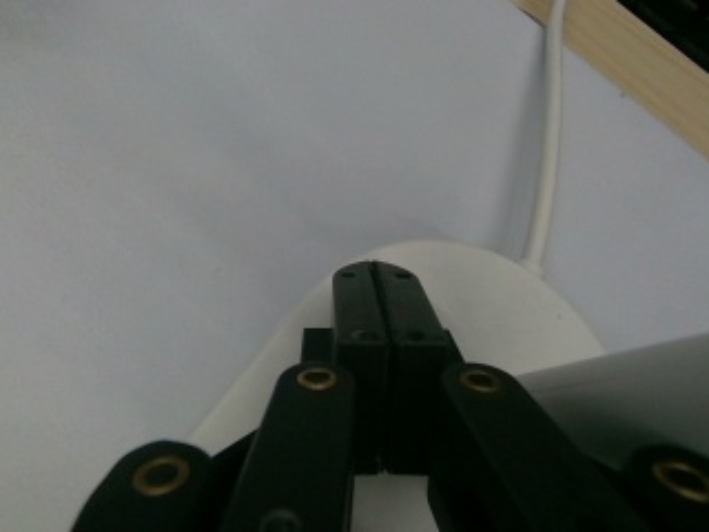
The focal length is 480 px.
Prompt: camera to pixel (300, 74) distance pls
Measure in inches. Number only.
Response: 7.2

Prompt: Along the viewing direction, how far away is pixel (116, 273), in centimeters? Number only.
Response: 13.6

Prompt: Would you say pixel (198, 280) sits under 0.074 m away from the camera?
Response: No

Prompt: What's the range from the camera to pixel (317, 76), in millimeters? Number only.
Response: 185

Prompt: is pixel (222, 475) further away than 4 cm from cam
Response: Yes

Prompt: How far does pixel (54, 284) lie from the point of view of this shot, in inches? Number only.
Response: 5.1

